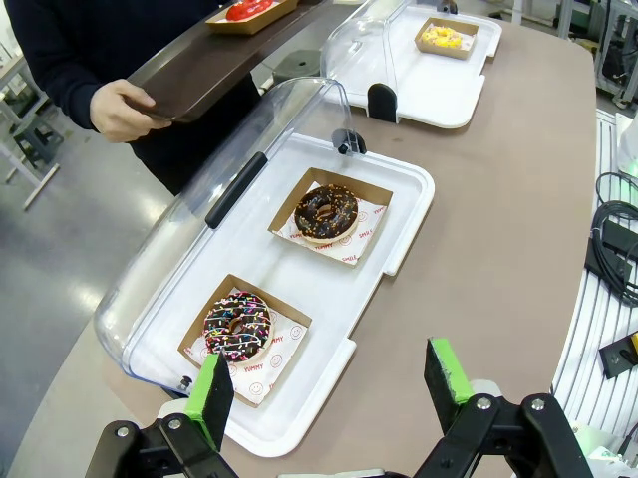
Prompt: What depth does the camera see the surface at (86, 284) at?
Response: 1770 millimetres

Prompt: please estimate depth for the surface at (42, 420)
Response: 1363 millimetres

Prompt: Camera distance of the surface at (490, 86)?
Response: 630 millimetres

